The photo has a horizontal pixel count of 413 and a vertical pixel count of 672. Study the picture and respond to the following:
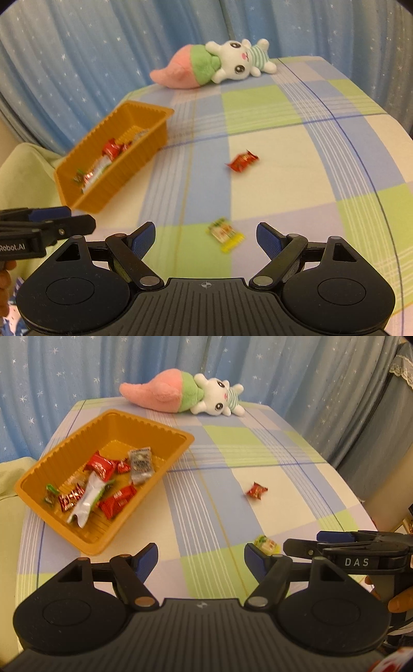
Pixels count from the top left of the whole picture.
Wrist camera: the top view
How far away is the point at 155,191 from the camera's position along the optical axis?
0.318 metres

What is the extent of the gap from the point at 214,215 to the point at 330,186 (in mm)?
170

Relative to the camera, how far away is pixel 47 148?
0.983 m

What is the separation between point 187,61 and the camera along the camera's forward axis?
442 millimetres

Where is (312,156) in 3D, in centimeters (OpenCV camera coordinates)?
(16.8, -3.6, 27.0)

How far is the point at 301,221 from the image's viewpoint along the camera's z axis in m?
0.215

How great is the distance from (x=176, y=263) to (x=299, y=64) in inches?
25.14

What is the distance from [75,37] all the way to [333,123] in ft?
3.221

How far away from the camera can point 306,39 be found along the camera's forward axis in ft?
1.668

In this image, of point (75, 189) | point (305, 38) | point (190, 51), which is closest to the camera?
point (75, 189)

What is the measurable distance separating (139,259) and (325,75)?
1.966 feet

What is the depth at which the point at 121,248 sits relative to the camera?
77 millimetres

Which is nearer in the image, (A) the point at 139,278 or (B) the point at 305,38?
(A) the point at 139,278

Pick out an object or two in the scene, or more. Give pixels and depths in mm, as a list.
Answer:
- small yellow snack [226,234]: 225 mm

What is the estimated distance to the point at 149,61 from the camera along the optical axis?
0.661 metres

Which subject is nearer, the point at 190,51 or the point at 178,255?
the point at 178,255

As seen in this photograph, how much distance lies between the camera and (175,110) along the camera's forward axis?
1.547 feet

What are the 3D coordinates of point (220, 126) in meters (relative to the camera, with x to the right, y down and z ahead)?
(0.030, -0.105, 0.377)
